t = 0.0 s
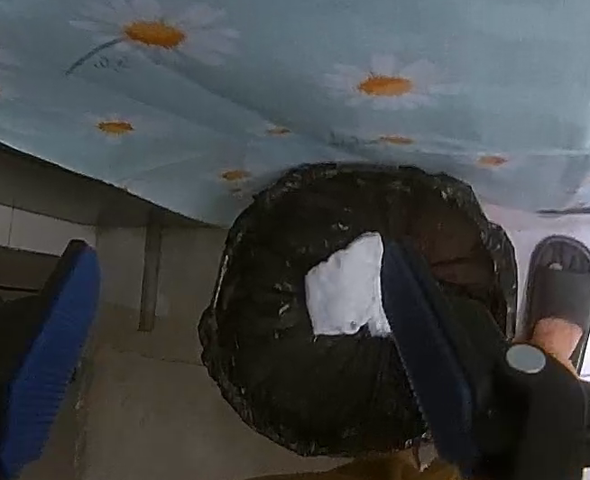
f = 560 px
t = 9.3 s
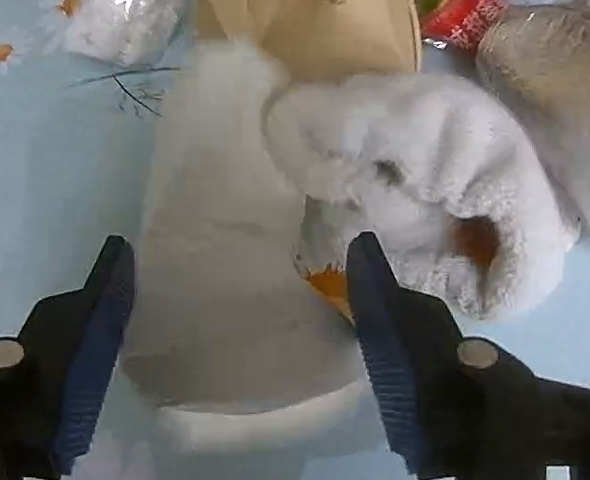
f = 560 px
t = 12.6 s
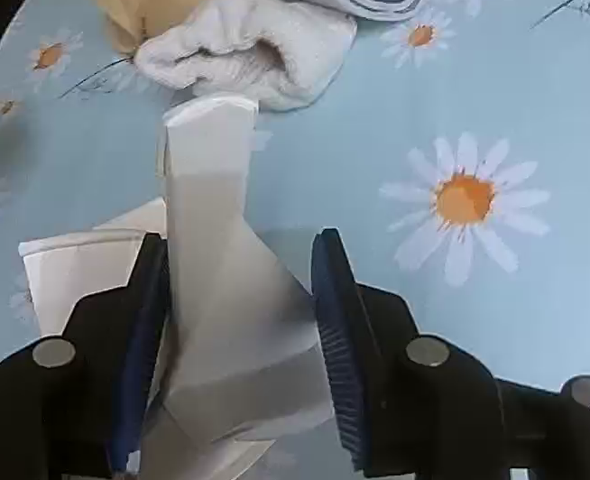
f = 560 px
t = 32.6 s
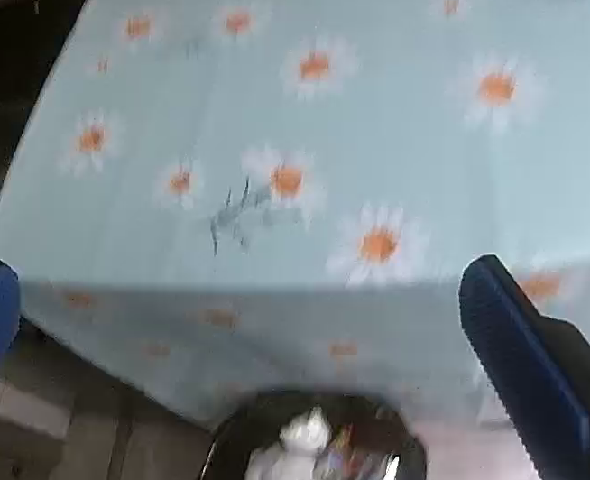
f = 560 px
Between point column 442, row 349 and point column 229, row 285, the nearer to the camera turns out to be point column 229, row 285.
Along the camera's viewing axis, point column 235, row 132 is 0.38 m out.
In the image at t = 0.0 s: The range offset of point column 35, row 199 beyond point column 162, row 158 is 0.58 m.
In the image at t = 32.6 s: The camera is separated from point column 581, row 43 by 0.33 m.
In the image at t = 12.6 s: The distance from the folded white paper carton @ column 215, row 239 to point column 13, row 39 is 0.41 m.
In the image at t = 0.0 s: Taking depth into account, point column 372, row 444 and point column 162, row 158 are 0.28 m apart.
